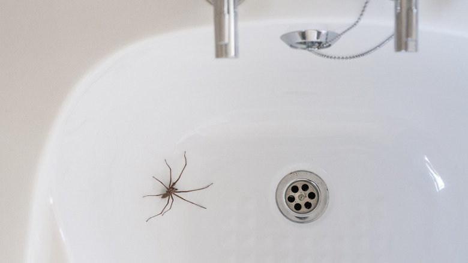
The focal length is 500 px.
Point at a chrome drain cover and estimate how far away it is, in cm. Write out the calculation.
Pixel: (302, 196)
Endpoints: (279, 183), (324, 210)
Span in the image = sqrt((324 - 279)^2 + (210 - 183)^2) = 52 px
Actual span ≈ 6.9 cm
Depth = focal length * actual span / span in the image = 500 * 6.9 / 52 = 66.3 cm
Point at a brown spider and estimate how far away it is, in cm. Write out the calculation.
Pixel: (173, 191)
Endpoints: (147, 221), (186, 157)
Span in the image = sqrt((186 - 147)^2 + (221 - 157)^2) = 75 px
Actual span ≈ 9.4 cm
Depth = focal length * actual span / span in the image = 500 * 9.4 / 75 = 62.7 cm
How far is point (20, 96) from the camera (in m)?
0.527
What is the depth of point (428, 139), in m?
0.624
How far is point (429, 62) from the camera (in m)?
0.550
